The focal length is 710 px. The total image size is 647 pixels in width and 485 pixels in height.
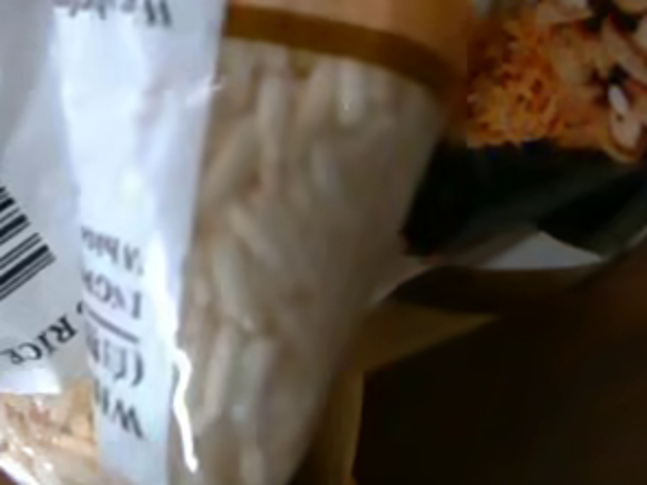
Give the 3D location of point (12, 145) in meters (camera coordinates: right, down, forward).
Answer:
(-0.029, -0.009, 0.061)

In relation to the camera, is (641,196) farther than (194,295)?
Yes

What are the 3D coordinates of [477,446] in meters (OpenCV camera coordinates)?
(0.021, 0.029, 0.110)

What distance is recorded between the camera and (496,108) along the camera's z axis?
0.073 metres

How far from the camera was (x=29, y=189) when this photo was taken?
63mm

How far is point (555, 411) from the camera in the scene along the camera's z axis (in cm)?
10.7

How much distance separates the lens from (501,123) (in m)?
0.073

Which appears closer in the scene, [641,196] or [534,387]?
[641,196]

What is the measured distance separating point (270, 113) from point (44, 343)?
0.034 metres

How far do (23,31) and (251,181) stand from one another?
0.025m

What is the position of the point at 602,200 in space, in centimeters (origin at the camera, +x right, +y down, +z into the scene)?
(2.8, -0.4, 7.9)

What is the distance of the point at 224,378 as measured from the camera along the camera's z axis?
61 millimetres

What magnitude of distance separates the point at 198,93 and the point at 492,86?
0.031 metres

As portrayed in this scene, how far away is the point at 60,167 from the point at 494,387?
2.73 inches

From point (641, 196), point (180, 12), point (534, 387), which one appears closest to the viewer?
point (180, 12)

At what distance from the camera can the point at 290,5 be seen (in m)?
0.056

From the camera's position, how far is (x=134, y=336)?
0.198 ft

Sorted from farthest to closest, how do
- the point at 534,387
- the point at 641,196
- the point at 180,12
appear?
the point at 534,387 > the point at 641,196 > the point at 180,12

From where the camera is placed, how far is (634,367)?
0.104 m

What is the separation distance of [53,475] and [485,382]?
0.061 m

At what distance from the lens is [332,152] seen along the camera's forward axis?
5.9cm

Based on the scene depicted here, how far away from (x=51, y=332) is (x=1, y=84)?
2.5 cm

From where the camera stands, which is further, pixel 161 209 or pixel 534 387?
pixel 534 387
